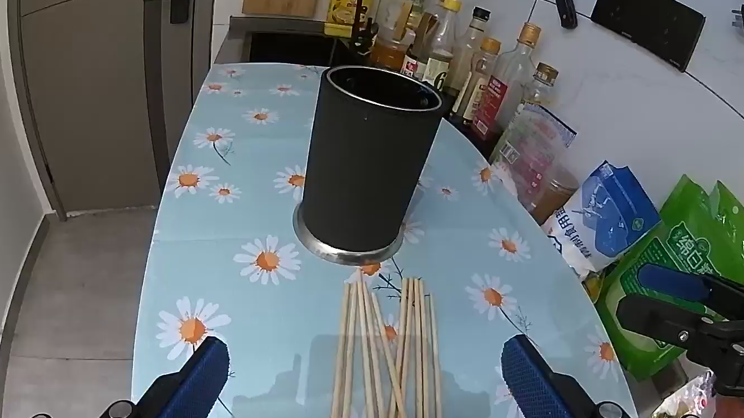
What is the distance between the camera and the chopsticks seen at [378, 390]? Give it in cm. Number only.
24.5

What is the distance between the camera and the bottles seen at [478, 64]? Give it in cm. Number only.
53.1

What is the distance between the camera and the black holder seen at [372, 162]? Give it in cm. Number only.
26.0

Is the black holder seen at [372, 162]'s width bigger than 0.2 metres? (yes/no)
No.

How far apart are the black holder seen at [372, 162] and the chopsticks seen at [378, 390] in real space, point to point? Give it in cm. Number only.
17.5

